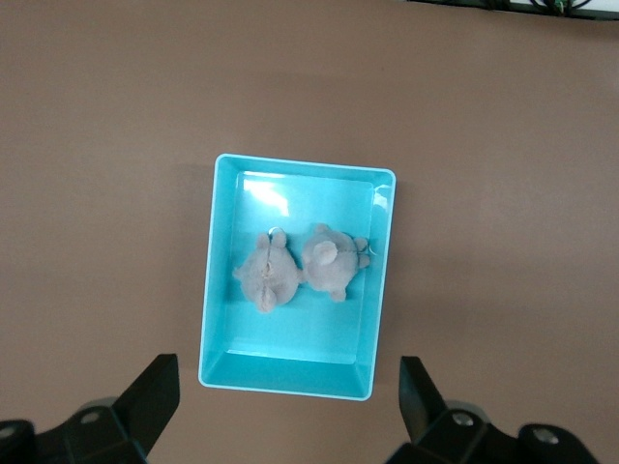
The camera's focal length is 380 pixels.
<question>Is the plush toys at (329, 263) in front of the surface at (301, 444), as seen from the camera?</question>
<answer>Yes.</answer>
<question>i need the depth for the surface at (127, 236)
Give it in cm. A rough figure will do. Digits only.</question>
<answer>60</answer>
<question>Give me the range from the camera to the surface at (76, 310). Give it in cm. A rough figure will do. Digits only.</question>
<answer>61</answer>
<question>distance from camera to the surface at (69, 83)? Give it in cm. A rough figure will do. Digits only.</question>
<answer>59</answer>
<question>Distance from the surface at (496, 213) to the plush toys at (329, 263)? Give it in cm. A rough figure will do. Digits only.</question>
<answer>30</answer>
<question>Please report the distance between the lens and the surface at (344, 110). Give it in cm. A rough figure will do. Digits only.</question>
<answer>59</answer>
